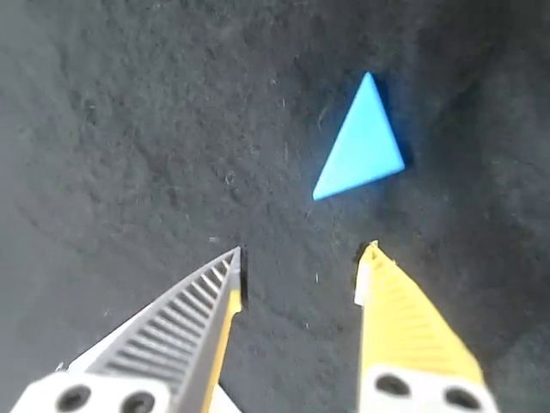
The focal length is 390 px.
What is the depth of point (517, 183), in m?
0.136
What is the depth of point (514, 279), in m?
0.147
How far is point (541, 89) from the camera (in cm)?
12.5
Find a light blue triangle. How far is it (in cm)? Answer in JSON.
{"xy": [362, 142], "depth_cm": 14.7}
